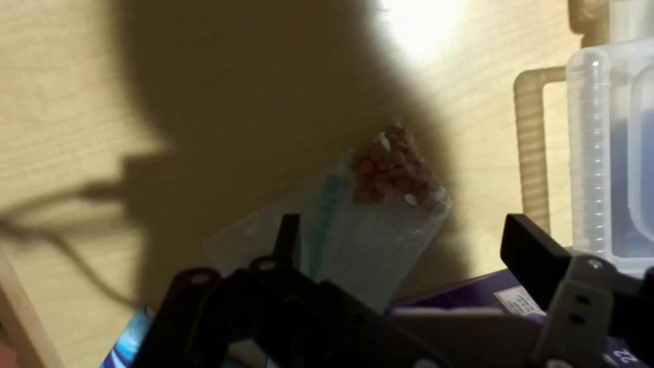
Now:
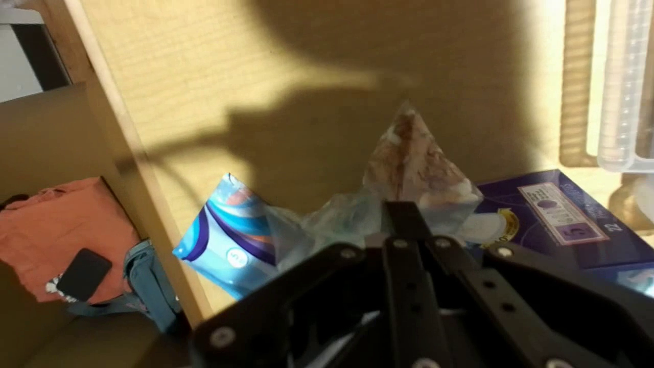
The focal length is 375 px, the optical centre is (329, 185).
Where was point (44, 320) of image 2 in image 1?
out of view
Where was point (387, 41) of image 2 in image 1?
[333, 141]
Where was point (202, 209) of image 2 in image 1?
[108, 356]
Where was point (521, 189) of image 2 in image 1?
[498, 296]
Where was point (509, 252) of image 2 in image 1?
on the gripper
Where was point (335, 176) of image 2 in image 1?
hidden
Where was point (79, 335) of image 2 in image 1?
out of view
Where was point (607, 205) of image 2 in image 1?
hidden
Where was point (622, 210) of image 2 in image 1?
hidden
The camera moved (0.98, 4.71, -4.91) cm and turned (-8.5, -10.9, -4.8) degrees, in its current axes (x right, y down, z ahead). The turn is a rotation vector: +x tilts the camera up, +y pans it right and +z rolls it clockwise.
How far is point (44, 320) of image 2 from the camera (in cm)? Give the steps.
Match in image 1: out of view, so can't triangulate
Depth by eye ≈ 86.8 cm
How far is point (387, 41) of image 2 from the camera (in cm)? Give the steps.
Match in image 1: (333, 141)
Lens distortion: small
Corrected for the turn = (333, 141) rotated by (8.5, 10.9, 4.8) degrees = (413, 85)
Disparity in y = 85 - 41 = 44 px
Pixels from centre = 85 - 185 = -100 px
Depth = (focal length · move down - pixels from centre · move ahead) / disparity = (375 · 4.71 - (-100) · (-4.91)) / 44 = (1766.25 - 491) / 44 = 1275.25 / 44 = 29.0 cm
